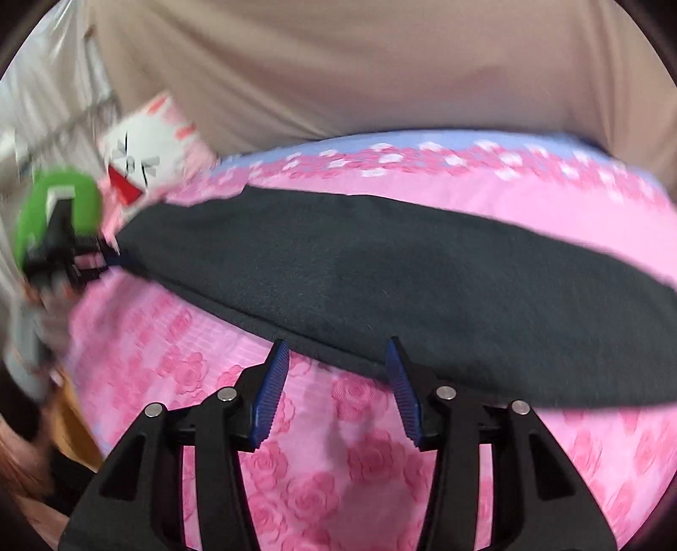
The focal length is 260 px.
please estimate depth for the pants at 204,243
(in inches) 12.6 inches
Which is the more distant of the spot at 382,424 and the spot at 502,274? The spot at 502,274
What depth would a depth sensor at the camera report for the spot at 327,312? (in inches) 7.7 inches
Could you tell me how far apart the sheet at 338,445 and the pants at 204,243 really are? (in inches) 11.8 inches
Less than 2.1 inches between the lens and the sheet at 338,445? No
